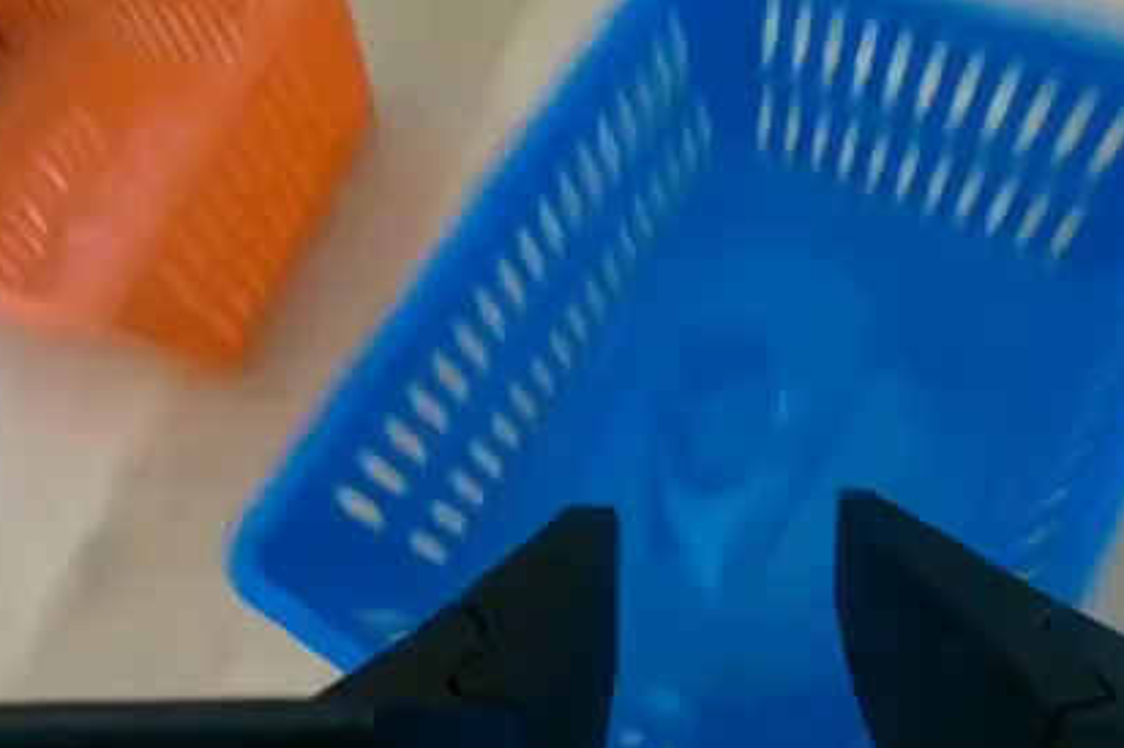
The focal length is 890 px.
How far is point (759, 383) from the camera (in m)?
0.194
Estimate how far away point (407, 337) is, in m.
0.148
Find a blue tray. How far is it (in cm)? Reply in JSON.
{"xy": [961, 277], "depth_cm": 19.7}
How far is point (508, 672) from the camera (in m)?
0.063
